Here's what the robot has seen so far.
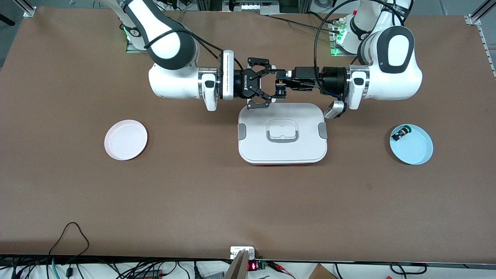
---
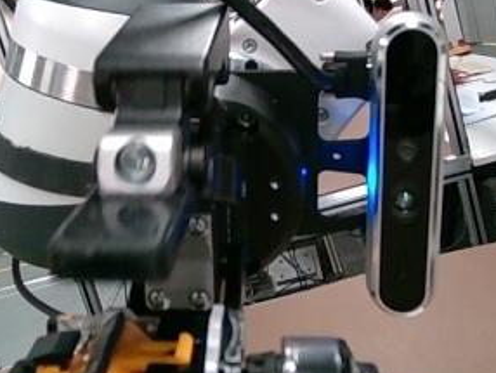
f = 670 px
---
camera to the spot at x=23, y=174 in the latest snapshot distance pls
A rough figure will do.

274 millimetres.

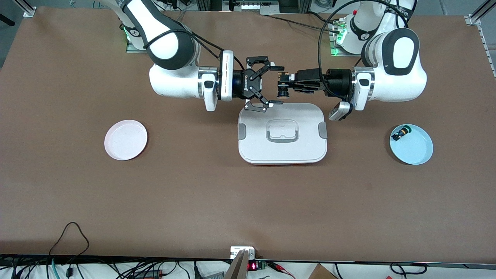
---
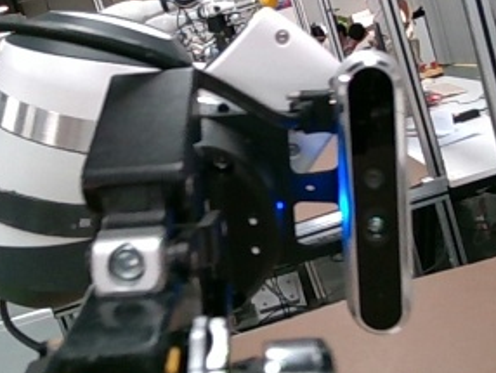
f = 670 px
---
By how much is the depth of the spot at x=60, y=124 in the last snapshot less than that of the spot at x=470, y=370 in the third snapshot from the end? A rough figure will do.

588 millimetres.

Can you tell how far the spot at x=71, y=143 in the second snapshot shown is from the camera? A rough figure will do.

257 millimetres.

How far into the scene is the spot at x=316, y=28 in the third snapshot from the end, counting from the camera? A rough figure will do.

262 millimetres.

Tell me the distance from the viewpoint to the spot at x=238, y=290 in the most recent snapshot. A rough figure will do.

291 millimetres.

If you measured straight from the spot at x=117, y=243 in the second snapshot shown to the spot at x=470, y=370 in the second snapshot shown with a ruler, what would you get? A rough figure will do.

868 millimetres.

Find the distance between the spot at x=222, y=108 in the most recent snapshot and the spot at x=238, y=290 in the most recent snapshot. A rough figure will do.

78 millimetres.

